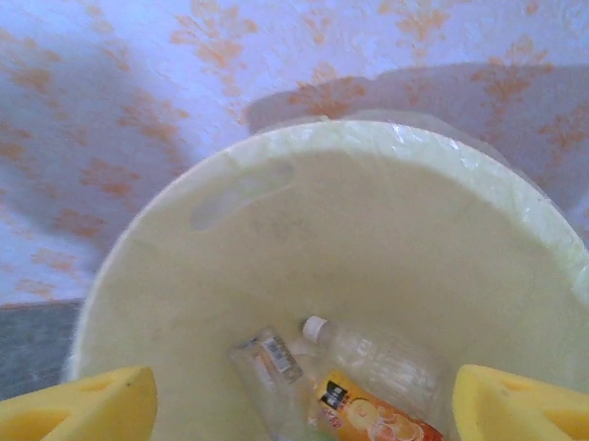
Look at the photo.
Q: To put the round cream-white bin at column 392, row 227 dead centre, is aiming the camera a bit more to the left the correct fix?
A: no
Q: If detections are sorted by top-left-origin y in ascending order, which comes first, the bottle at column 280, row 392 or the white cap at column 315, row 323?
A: the white cap
